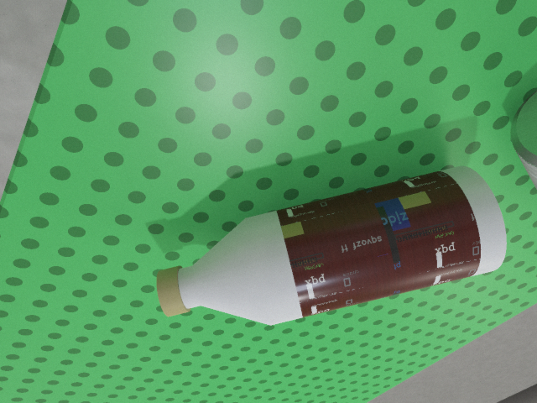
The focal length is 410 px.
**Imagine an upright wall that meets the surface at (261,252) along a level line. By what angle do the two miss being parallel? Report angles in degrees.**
20 degrees.

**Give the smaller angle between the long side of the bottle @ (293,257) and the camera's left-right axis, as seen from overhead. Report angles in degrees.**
10 degrees.

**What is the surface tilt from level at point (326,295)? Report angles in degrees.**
13 degrees.

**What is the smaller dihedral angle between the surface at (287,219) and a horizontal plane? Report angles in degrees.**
78 degrees.

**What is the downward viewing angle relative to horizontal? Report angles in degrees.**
44 degrees.

